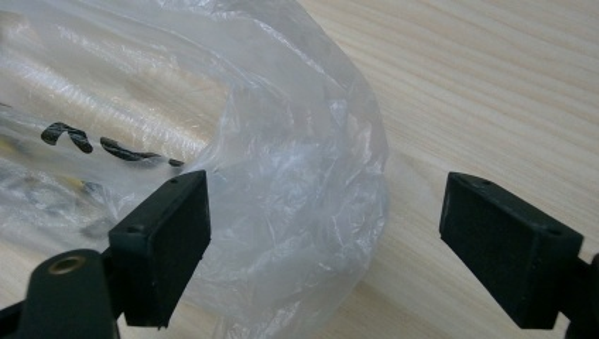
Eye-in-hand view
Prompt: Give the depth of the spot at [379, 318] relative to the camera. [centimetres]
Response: 15.2

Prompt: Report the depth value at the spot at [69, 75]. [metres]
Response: 0.203

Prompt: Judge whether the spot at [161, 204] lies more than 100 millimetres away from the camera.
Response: No

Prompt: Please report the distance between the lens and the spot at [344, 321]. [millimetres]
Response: 152

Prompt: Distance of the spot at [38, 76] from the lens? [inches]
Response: 8.1

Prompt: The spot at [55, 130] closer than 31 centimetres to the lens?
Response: Yes

